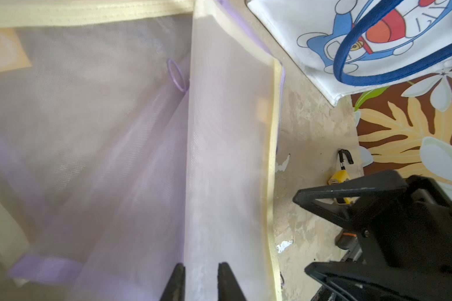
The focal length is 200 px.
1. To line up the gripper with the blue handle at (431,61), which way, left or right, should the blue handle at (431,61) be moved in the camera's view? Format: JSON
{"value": "left"}
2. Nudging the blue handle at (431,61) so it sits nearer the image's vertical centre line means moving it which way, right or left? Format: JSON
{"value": "left"}
